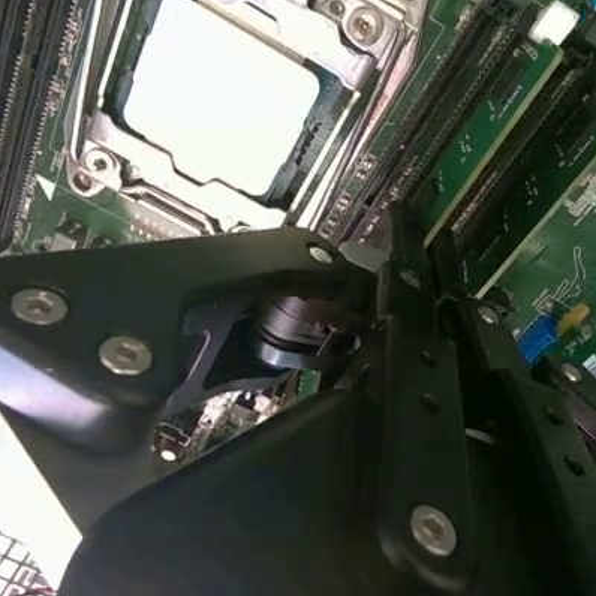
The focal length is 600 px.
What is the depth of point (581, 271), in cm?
17.4
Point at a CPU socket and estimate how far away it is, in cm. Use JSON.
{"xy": [244, 66], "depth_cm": 14.6}
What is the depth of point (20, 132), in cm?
16.9
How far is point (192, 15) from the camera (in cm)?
14.1
